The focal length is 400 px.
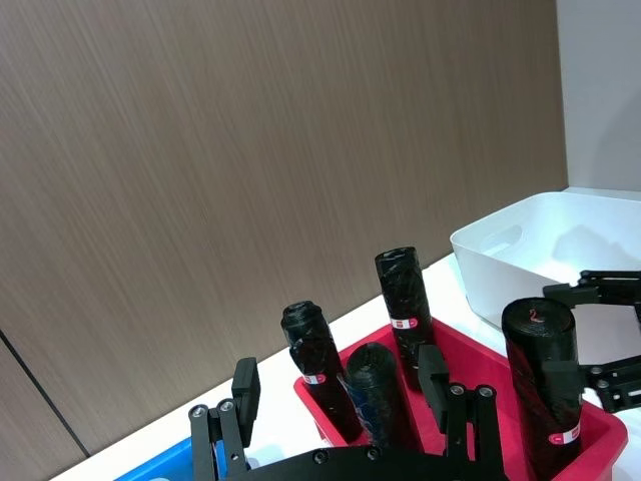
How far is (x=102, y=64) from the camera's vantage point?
17.44 inches

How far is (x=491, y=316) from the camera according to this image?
19.92 inches

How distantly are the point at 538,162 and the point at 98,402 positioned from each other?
86.8 centimetres

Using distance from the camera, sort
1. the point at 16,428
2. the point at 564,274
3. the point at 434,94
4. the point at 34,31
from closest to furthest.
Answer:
the point at 34,31
the point at 16,428
the point at 564,274
the point at 434,94

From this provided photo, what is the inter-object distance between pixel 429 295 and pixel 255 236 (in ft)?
0.953

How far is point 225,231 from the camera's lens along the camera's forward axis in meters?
0.540

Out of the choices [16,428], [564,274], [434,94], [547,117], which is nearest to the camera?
[16,428]

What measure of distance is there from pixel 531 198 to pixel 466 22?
32.2 cm

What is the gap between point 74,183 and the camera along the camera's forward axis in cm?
45.1

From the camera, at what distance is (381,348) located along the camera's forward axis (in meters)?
0.282

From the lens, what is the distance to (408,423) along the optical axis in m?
0.281

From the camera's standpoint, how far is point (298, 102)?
554mm

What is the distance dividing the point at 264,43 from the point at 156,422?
0.531m

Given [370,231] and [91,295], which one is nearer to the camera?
[91,295]

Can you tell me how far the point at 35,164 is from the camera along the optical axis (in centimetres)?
43.1

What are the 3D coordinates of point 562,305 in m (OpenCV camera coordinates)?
(0.166, 0.048, 0.271)

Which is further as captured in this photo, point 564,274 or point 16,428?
point 564,274

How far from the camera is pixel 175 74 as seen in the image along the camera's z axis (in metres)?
0.478

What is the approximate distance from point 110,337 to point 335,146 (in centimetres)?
40.0

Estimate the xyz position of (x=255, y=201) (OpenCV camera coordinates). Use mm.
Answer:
(-93, -46, 551)

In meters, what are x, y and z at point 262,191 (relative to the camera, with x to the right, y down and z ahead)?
(-0.083, -0.060, 0.553)

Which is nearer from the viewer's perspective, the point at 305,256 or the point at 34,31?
the point at 34,31

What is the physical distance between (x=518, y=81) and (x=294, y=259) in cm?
54.0
